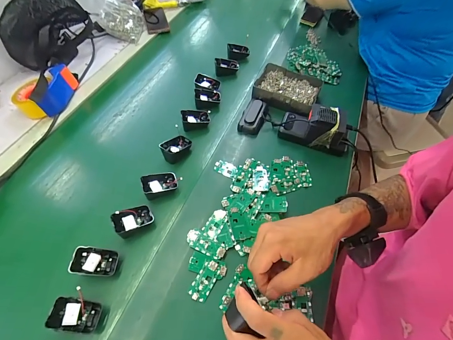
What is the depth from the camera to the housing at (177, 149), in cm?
58.3
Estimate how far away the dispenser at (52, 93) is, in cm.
67.7
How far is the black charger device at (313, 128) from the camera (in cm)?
58.1
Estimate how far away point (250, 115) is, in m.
0.619
